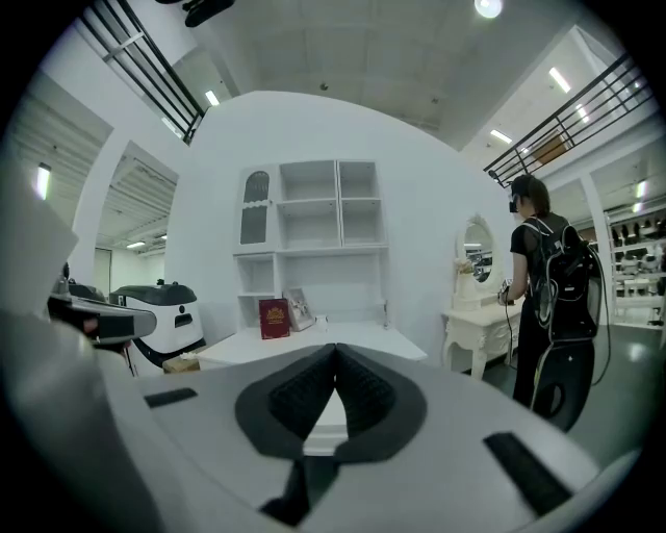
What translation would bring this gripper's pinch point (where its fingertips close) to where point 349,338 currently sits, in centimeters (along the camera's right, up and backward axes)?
(9.0, -35.0, -72.1)

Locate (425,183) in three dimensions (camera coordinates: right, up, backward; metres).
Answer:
(0.860, 0.783, -1.268)

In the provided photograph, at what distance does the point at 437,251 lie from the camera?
3.999 ft

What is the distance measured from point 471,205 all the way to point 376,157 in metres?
1.109

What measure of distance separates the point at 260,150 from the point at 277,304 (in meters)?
1.497

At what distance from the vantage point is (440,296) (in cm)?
119.1

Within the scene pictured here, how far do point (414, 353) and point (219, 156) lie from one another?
2381mm

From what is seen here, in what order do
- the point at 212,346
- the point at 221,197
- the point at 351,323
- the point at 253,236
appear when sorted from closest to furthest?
the point at 212,346 < the point at 253,236 < the point at 351,323 < the point at 221,197

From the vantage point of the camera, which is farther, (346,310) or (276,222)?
(346,310)

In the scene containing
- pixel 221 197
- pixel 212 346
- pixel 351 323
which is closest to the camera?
pixel 212 346

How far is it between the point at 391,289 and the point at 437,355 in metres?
0.880

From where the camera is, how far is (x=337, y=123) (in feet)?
4.309

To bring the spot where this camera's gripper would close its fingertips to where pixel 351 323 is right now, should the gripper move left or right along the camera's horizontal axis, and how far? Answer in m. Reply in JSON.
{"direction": "right", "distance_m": 0.133}

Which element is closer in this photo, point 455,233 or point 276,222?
point 276,222

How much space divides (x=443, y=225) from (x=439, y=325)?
892 millimetres

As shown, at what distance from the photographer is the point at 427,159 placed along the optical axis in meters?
1.298

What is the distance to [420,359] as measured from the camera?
1.777 ft

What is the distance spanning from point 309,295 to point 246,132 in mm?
1909

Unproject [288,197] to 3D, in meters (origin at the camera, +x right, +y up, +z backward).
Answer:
(-0.383, 0.585, -1.241)

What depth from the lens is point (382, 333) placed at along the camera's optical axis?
0.866 meters

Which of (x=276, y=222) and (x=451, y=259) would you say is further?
(x=451, y=259)

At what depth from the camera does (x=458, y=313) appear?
3.385 feet

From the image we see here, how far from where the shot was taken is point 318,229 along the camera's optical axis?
4.016 ft

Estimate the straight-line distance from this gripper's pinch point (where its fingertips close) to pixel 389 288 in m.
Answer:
0.944

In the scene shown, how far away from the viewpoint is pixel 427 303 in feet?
3.886

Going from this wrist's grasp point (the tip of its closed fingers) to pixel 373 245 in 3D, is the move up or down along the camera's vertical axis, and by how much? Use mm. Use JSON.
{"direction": "up", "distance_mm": 186}

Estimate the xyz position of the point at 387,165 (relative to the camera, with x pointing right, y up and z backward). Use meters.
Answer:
(0.496, 0.942, -1.273)
